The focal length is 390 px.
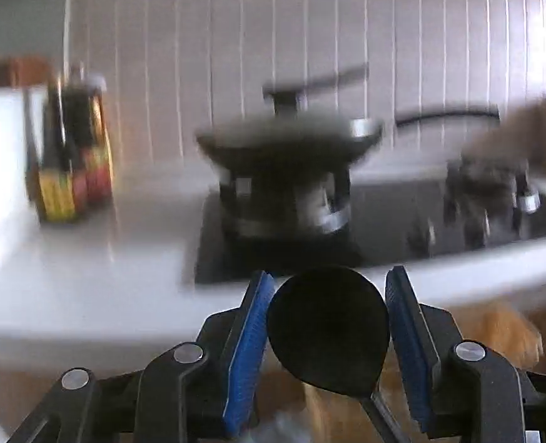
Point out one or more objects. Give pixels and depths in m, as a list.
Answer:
- tan slotted utensil basket (349,422): 0.223 m
- white counter (80,272): 0.475 m
- wok (287,146): 0.497 m
- black spoon (328,337): 0.115 m

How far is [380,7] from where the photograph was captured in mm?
807

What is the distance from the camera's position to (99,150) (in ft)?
2.38

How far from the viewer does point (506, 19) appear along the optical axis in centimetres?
83.5

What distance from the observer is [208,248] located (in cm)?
54.0

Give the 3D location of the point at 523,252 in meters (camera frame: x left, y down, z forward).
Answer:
(-0.348, 0.051, 0.457)

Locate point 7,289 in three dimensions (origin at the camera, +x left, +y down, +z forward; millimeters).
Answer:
(358, 98, 421)

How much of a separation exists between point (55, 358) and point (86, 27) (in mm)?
744

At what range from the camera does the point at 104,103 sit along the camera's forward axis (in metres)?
0.82

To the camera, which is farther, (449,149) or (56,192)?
(449,149)

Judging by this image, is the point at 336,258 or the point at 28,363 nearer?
the point at 28,363

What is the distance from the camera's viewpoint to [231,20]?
0.79 metres

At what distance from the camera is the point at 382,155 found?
93.3cm

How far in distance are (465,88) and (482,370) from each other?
1.03m

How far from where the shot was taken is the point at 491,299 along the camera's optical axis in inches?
15.12

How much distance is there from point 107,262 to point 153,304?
14.3 centimetres

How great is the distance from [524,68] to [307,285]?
1.15 metres

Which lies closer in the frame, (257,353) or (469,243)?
(257,353)
